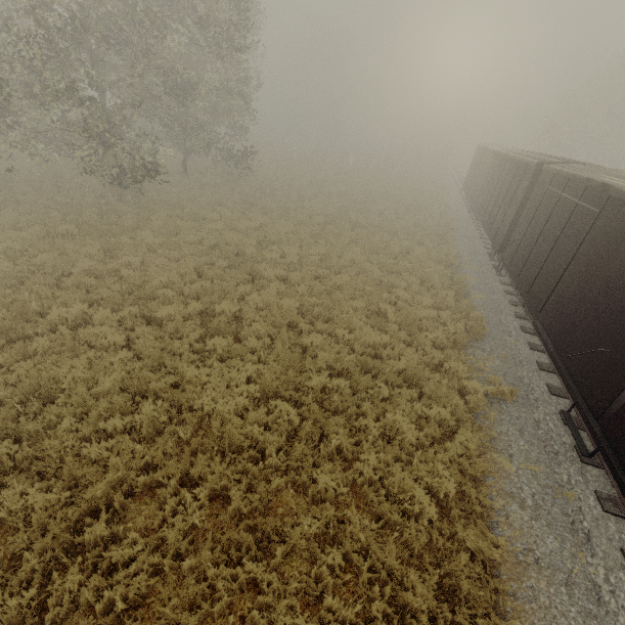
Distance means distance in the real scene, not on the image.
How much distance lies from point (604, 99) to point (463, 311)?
32.0 metres

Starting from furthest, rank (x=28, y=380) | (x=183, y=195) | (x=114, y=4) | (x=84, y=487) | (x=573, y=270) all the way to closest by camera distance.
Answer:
(x=183, y=195) > (x=114, y=4) > (x=573, y=270) > (x=28, y=380) > (x=84, y=487)

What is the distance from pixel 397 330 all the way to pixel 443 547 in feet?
20.9

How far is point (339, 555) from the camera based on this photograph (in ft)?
16.0

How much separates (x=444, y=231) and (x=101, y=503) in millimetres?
21152

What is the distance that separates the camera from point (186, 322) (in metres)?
8.96

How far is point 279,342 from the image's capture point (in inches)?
342

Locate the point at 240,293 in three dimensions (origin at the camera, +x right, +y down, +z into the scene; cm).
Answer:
(-244, -67, 1123)

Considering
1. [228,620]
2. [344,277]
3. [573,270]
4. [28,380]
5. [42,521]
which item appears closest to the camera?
[228,620]

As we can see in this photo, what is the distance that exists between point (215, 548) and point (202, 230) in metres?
13.8

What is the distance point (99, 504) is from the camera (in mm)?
4919

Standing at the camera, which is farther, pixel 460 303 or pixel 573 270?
pixel 460 303

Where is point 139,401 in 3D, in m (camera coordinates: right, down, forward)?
(-3.68, 1.90, 7.01)

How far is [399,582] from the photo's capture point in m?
4.98

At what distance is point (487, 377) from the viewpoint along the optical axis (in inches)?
342

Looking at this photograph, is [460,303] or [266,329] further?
[460,303]

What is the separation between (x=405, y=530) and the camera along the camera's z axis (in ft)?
17.8

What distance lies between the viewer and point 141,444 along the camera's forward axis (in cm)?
638

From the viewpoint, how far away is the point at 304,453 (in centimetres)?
632

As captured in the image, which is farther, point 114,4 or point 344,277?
point 114,4

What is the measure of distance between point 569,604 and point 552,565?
0.48m

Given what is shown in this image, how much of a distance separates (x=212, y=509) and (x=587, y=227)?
10.3 metres

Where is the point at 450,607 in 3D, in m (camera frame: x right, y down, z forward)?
(2.07, 4.40, 4.82)
